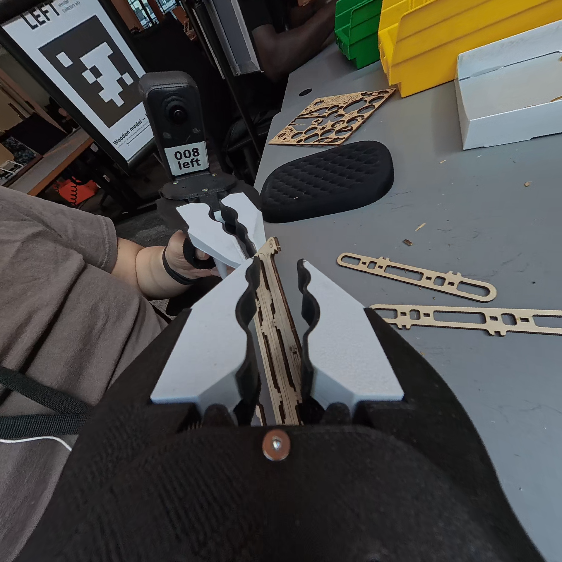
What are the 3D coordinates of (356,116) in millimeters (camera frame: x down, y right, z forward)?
(-282, 130, 403)

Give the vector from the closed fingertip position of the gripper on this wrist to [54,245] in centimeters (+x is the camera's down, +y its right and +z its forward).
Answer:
(-3.0, -27.2, 13.2)

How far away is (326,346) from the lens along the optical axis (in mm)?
78

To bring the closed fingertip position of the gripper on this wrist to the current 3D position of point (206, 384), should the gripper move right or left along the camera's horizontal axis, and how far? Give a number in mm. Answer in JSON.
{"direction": "left", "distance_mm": 19}

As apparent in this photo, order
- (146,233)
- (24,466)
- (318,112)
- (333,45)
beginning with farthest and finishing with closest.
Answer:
(146,233)
(333,45)
(318,112)
(24,466)

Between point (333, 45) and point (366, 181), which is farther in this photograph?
point (333, 45)

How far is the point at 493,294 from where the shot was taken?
0.177m

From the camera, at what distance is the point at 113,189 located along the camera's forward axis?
7.634 ft

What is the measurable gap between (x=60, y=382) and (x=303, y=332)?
0.759 feet

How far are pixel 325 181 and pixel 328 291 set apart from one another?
25.0 centimetres

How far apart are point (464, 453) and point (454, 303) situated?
167mm

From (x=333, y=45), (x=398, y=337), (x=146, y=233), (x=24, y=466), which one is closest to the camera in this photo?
(x=398, y=337)

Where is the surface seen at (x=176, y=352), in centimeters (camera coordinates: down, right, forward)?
(2.3, -3.4, 7.6)

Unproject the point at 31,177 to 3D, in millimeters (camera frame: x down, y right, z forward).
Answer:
(-736, -1783, 1683)

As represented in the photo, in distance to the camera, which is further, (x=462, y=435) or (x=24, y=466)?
(x=24, y=466)

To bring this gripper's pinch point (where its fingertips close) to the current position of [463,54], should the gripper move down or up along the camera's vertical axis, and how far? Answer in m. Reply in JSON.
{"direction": "up", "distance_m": 0.304}

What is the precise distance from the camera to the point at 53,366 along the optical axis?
0.221 m

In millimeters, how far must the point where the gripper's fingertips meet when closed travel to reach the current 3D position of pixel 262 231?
39

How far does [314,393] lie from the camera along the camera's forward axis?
0.073m

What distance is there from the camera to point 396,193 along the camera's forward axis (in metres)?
0.278

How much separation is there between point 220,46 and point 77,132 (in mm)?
2520

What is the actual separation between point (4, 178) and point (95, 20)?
318.6cm

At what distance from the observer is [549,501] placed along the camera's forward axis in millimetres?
119

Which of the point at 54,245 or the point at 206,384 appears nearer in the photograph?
the point at 206,384

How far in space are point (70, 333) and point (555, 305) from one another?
1.353ft

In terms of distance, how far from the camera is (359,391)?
6.5 centimetres

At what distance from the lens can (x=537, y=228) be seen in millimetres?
195
